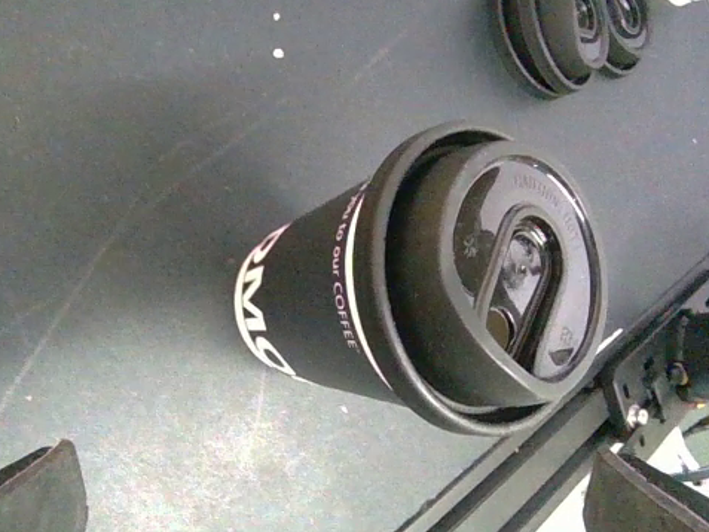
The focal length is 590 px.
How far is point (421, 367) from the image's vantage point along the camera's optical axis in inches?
5.80

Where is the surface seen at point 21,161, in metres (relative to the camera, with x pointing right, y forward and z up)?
(-0.113, 0.193, 0.036)

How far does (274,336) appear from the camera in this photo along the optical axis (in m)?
0.20

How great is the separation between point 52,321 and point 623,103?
417 mm

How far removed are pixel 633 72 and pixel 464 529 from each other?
0.37 meters

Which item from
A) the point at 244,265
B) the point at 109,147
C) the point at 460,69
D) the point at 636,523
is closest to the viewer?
the point at 636,523

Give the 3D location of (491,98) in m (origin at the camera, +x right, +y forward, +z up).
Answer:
(0.080, 0.349, 0.098)

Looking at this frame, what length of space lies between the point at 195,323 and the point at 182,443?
0.149 feet

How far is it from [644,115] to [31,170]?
437 mm

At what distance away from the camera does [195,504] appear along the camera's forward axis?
215 mm

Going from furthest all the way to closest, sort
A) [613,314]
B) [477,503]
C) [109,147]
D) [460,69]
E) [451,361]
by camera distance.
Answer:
1. [613,314]
2. [460,69]
3. [477,503]
4. [109,147]
5. [451,361]

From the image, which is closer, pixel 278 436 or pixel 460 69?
pixel 278 436

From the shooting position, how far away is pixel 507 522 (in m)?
0.32

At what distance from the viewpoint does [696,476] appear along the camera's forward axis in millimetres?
418

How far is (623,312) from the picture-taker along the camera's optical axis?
16.18 inches

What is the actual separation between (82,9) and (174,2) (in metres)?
0.04

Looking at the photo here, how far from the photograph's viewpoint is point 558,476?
1.146 feet

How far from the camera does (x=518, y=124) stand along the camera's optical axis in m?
0.36

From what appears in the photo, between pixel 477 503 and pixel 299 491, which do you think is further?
pixel 477 503

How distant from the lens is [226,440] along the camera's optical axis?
22.5 centimetres

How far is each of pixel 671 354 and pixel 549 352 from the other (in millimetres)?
313

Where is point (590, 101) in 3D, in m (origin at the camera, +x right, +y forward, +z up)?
(0.165, 0.416, 0.115)
